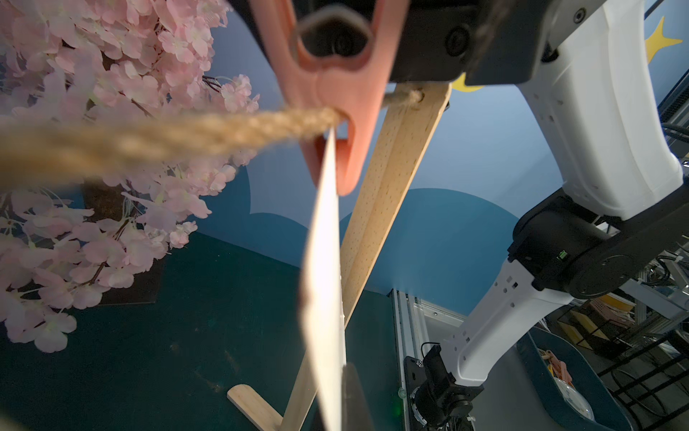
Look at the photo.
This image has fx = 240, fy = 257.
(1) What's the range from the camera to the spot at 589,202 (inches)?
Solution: 10in.
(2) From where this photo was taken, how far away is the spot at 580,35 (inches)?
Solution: 6in.
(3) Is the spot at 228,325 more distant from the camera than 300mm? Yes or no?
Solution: Yes.
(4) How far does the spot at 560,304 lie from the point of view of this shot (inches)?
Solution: 12in.
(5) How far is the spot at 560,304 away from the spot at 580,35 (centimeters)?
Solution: 27cm.
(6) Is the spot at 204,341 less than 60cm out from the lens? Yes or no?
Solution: Yes.
